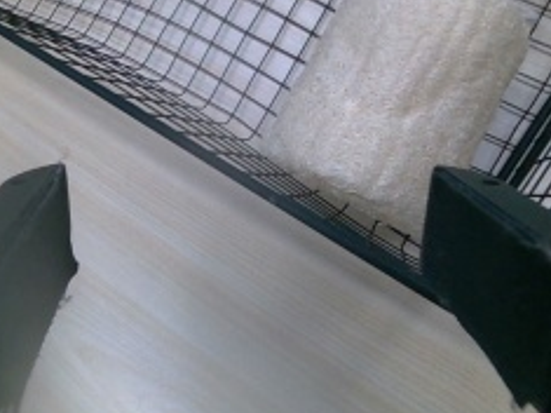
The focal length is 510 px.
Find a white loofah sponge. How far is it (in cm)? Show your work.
Location: (385, 113)
Edge pixels: (322, 39), (482, 133)
Span in the image = √((482 − 322)² + (133 − 39)²) = 186 px
Actual span ≈ 5.7 cm
Distance from the camera = focal length × actual span ÷ span in the image = 510 × 5.7 ÷ 186 = 15.6 cm
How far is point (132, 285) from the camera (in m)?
0.245
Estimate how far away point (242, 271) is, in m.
0.226
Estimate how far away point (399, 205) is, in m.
0.152
